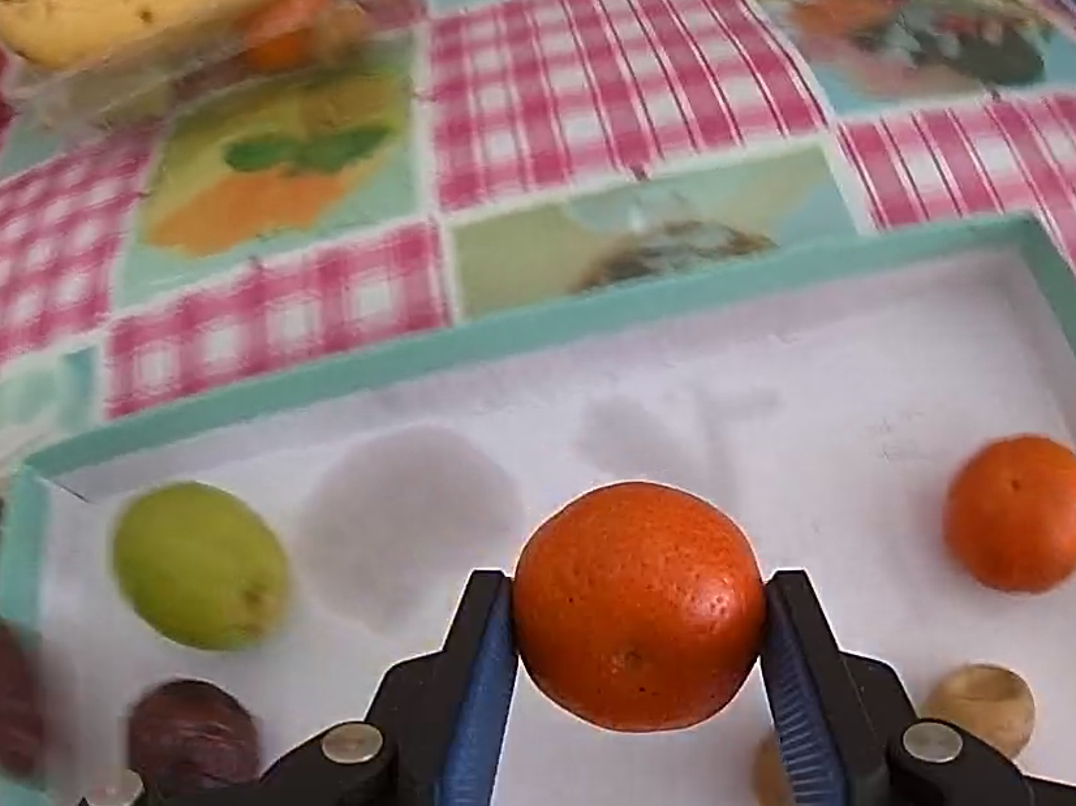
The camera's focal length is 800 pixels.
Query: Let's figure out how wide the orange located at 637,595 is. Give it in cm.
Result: 3.6 centimeters
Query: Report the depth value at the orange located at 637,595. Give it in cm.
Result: 10.7 centimeters
